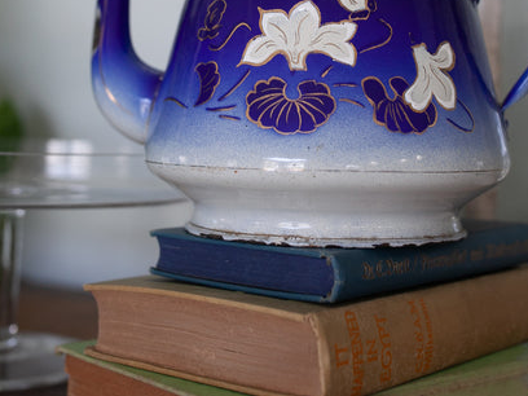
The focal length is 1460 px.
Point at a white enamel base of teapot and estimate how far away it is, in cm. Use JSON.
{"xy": [329, 206], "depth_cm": 65.5}
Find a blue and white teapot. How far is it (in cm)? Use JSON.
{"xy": [325, 86], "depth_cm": 65.4}
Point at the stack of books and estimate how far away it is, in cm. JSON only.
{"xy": [329, 369], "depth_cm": 61.6}
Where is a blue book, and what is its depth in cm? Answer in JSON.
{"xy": [342, 262], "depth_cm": 64.1}
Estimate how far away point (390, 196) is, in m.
0.65
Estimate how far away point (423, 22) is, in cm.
68.0
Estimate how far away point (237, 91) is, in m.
0.67
